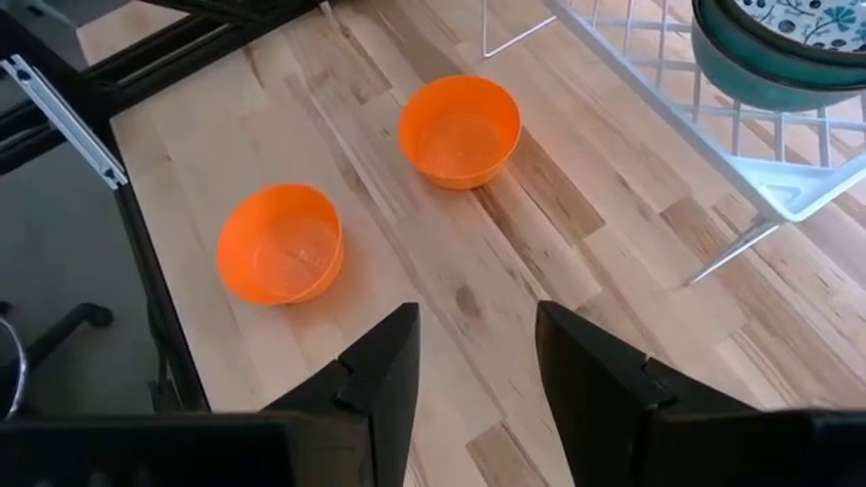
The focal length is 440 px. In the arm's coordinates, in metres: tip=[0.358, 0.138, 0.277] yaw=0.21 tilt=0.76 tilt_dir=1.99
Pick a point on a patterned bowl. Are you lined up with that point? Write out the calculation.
Patterned bowl: at (807, 65)
Spot straight below the gripper: (517, 391)
Gap right in the image ≈ 0.153 m
Gap up in the image ≈ 0.137 m
Image right, in the arm's axes = (cos(yaw), sin(yaw)) = (cos(0.21), sin(0.21)) = (0.978, 0.208)
Image up, in the arm's axes = (-sin(yaw), cos(yaw)) = (-0.208, 0.978)
Move = gap right × image right + gap up × image up = 0.153 × (0.978, 0.208) + 0.137 × (-0.208, 0.978) = (0.121, 0.166) m
Target = tip + move = (0.358, 0.138) + (0.121, 0.166) = (0.479, 0.304) m
Distance to move = √(0.121² + 0.166²) = 0.205 m
Lined up (within 0.02 m)? 0.205 ≥ 0.02, so no
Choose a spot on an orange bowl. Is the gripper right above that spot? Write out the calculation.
Orange bowl: at (462, 114)
Spot straight below the gripper: (517, 391)
Gap right in the image ≈ -0.042 m
Gap up in the image ≈ 0.286 m
Image right, in the arm's axes = (cos(yaw), sin(yaw)) = (cos(0.21), sin(0.21)) = (0.978, 0.208)
Image up, in the arm's axes = (-sin(yaw), cos(yaw)) = (-0.208, 0.978)
Move = gap right × image right + gap up × image up = -0.042 × (0.978, 0.208) + 0.286 × (-0.208, 0.978) = (-0.101, 0.271) m
Target = tip + move = (0.358, 0.138) + (-0.101, 0.271) = (0.257, 0.409) m
Distance to move = √((-0.101)² + 0.271²) = 0.289 m
Lined up (within 0.02 m)? 0.289 ≥ 0.02, so no
